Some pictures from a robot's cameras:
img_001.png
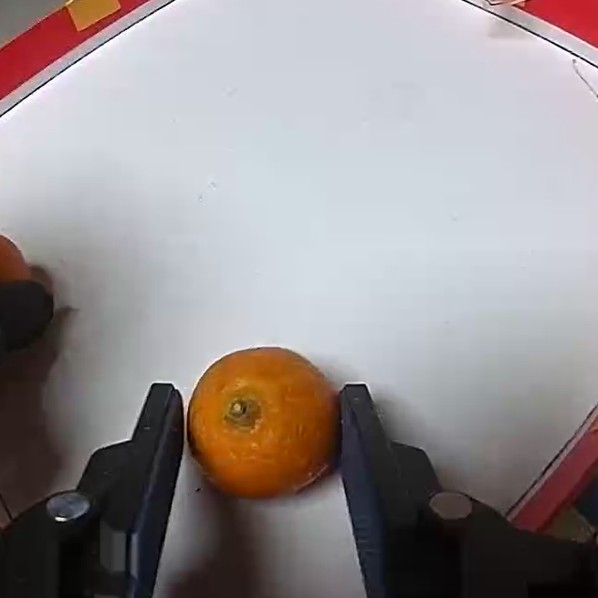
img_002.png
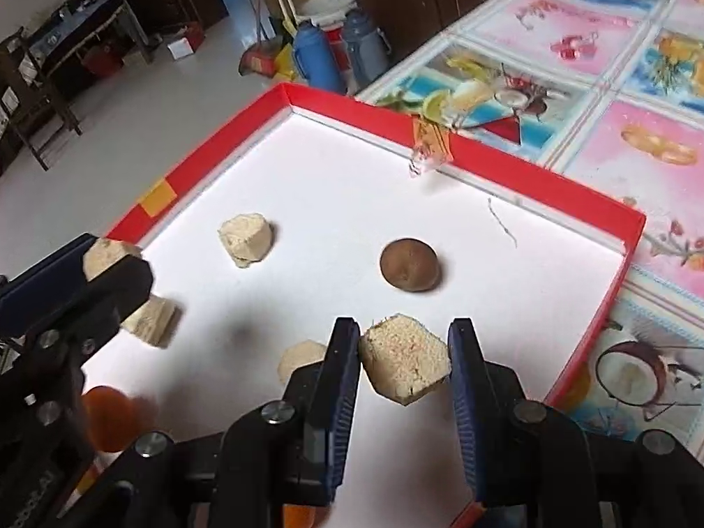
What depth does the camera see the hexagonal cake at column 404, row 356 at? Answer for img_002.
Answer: 4.4 inches
